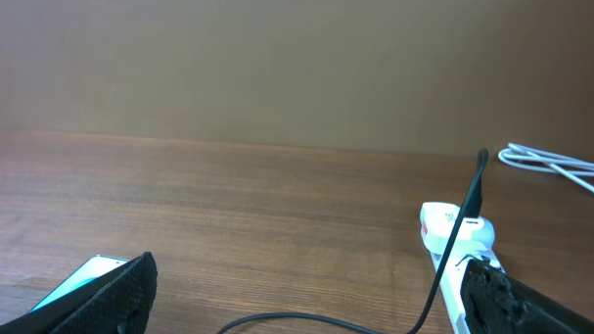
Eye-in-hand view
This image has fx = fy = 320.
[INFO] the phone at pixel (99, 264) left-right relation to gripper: left
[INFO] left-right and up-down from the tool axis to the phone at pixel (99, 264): left by 22.3 cm / down by 17.0 cm
